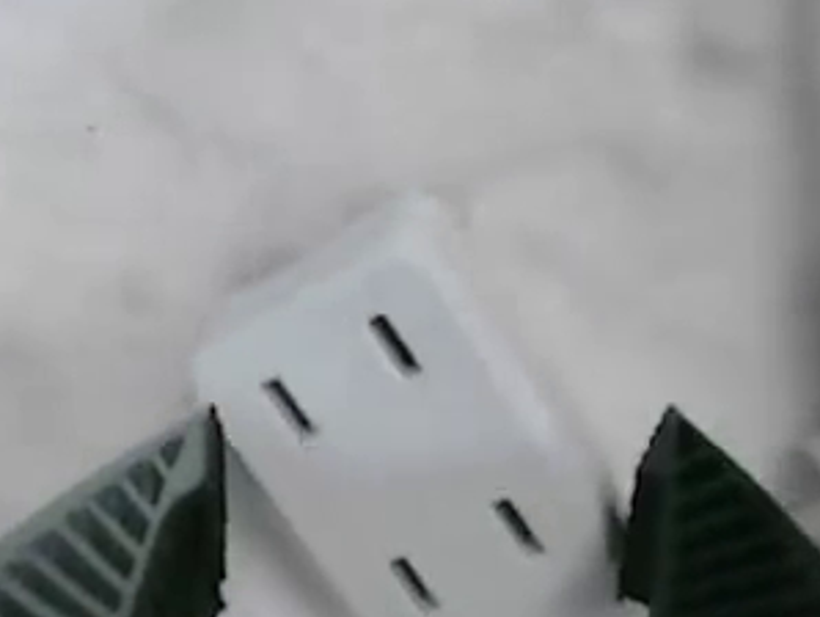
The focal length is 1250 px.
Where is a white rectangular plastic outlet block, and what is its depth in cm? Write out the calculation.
Pixel: (392, 425)
Endpoints: (316, 563), (555, 416)
Apparent size = sqrt((555 - 316)^2 + (563 - 416)^2) = 281 px
Actual size ≈ 2.9 cm
Depth = focal length * actual size / apparent size = 1250 * 2.9 / 281 = 12.9 cm
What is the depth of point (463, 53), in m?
0.117
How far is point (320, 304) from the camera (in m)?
0.122
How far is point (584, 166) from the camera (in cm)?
11.9
